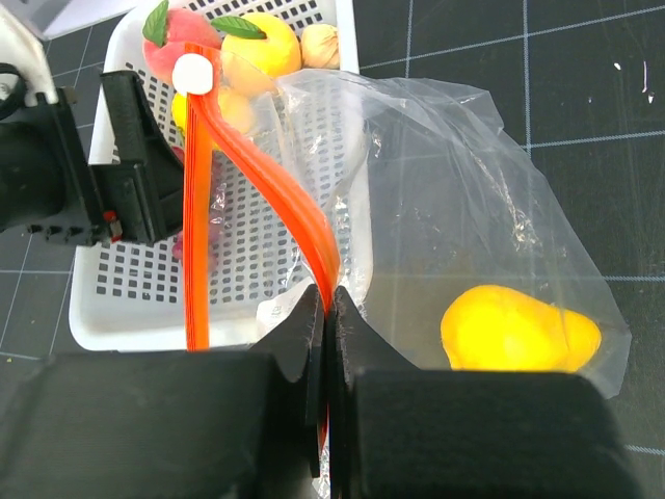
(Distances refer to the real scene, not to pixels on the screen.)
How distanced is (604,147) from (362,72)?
0.753 feet

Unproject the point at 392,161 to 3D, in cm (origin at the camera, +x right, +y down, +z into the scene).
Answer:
(5.2, -7.8, 36.4)

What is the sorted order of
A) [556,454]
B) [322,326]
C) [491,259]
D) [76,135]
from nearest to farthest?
[556,454]
[322,326]
[76,135]
[491,259]

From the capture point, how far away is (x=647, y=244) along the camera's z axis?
0.277 metres

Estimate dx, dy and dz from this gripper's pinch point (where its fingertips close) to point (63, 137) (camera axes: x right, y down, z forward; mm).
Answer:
(-147, -80, 74)

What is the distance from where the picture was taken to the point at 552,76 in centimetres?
33.4

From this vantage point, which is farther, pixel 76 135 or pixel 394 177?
pixel 394 177

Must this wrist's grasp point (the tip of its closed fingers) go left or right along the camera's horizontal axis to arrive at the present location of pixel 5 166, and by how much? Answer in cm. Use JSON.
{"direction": "left", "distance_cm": 16.4}

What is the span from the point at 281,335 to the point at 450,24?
39.4cm

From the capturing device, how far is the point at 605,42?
0.325 meters

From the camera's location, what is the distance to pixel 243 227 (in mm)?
394

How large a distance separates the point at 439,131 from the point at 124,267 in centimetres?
30.8

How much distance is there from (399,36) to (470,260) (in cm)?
24.1

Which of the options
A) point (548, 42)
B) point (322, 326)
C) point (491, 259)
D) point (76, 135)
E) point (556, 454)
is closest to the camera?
point (556, 454)

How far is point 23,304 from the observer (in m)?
0.526

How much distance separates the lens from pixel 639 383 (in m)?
0.259

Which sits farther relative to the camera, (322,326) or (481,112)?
(481,112)

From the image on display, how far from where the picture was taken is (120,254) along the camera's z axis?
368mm

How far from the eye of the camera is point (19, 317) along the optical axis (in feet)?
1.716

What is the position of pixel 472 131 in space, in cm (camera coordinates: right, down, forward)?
(11.8, -10.0, 34.7)

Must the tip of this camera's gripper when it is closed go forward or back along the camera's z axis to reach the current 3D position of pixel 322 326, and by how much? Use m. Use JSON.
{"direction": "back", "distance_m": 0.045}

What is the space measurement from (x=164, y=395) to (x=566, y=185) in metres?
0.341

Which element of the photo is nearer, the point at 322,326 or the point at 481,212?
the point at 322,326

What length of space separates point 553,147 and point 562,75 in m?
0.065

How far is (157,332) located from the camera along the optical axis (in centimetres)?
32.5

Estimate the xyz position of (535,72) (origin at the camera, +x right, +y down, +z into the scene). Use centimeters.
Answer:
(17.1, -15.0, 34.1)

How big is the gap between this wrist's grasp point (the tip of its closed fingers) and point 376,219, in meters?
0.218
